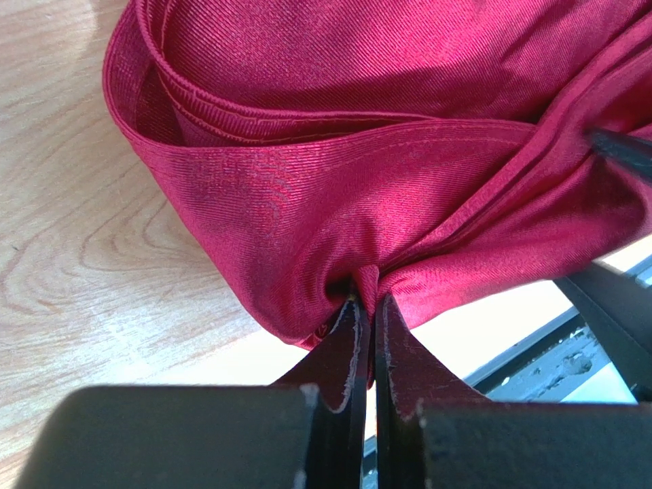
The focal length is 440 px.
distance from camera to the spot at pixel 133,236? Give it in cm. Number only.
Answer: 10.7
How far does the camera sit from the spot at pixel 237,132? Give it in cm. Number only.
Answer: 10.2
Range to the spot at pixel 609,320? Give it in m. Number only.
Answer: 0.155
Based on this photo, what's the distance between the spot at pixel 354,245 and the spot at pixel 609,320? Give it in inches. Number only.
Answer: 4.1
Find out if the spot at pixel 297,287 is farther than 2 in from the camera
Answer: Yes.
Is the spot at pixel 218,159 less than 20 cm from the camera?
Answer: Yes.
